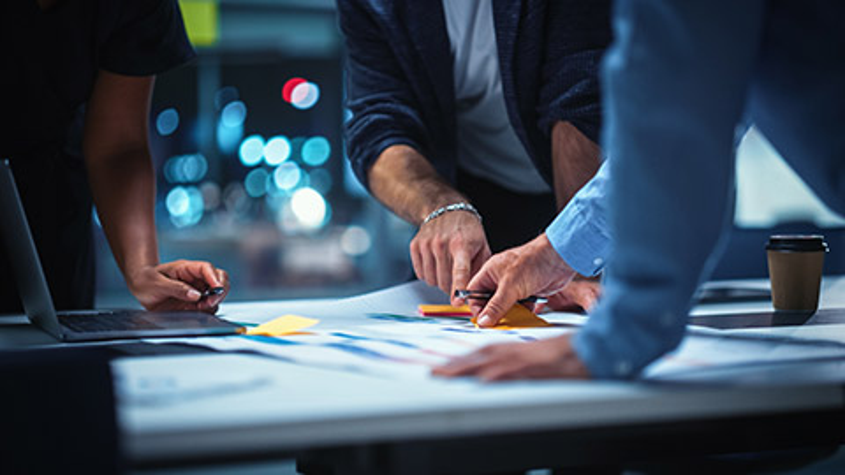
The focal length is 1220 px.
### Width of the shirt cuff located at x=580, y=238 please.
about 9.6 centimeters

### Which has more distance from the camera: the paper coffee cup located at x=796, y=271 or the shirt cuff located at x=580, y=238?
the paper coffee cup

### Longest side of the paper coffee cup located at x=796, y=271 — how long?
about 11.8 centimeters

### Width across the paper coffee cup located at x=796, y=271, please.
about 7.9 centimeters

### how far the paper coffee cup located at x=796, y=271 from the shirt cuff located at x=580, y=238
about 47.0 centimeters

